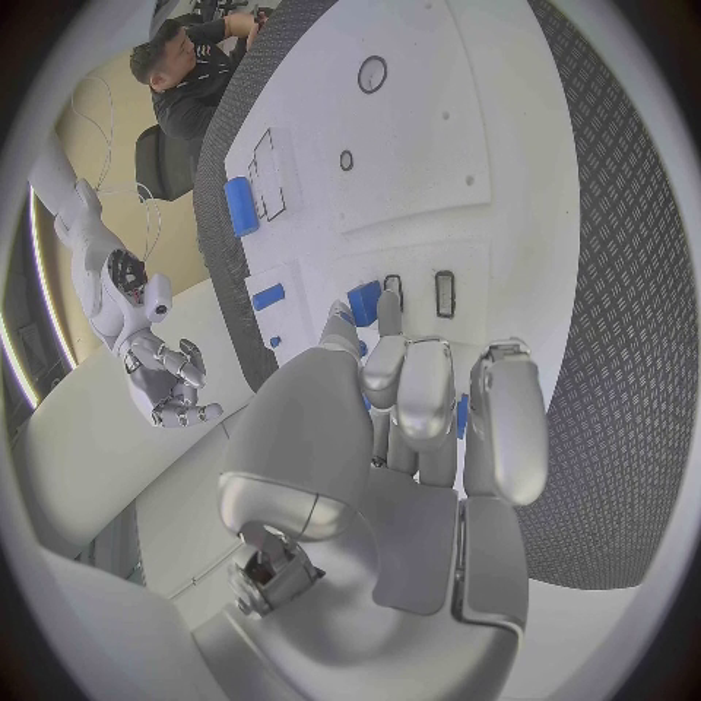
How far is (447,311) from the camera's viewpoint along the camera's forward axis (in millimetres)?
113

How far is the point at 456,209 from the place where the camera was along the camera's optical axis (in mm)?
89

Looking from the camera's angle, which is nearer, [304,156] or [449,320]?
[449,320]

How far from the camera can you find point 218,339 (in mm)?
1254

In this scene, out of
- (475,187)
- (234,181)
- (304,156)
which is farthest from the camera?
(234,181)

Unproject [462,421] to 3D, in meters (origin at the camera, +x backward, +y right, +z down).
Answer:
(-0.125, 0.076, 0.039)

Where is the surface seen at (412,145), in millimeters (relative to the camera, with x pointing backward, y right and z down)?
(-84, 32, -91)

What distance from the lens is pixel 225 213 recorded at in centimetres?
27.5

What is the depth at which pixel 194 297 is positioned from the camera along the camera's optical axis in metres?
1.066

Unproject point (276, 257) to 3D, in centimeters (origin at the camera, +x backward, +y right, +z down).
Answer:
(-21.5, -9.1, -8.9)

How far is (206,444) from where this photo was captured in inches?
49.04

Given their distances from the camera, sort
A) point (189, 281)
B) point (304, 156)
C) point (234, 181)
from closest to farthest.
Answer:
point (304, 156)
point (234, 181)
point (189, 281)

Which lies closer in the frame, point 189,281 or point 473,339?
point 473,339

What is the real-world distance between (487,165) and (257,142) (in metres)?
0.229

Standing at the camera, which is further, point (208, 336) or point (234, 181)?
point (208, 336)

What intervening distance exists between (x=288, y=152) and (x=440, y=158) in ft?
0.441

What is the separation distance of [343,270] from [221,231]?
31.7 cm

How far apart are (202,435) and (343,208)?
5.667 ft

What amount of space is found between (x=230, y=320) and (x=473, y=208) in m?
0.511

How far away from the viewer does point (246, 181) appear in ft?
0.610

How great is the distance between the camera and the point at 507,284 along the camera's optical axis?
0.287 ft

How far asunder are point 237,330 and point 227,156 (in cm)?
30.0

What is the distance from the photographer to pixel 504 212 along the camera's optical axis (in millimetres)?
74
